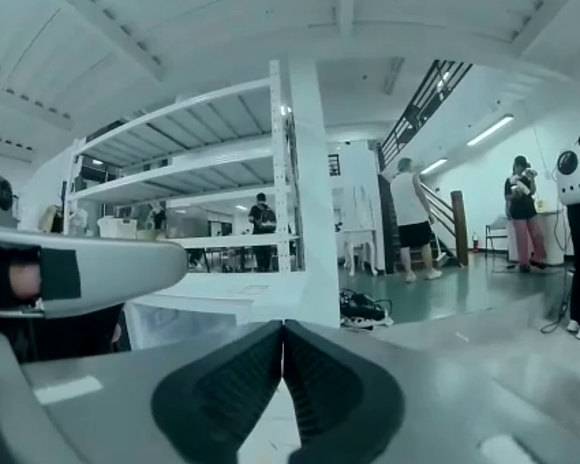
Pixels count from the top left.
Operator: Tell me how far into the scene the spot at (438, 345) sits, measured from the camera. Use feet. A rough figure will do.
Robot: 4 feet.
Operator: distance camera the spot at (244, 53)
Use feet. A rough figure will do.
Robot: 5 feet.
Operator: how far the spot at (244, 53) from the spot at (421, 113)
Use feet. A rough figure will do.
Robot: 13 feet.
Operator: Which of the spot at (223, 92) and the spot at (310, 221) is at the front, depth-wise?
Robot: The spot at (223, 92).
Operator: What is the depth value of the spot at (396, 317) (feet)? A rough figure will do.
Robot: 5 feet.
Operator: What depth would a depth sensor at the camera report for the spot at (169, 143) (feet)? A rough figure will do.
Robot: 5 feet.
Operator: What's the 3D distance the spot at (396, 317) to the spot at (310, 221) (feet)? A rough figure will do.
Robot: 4 feet.
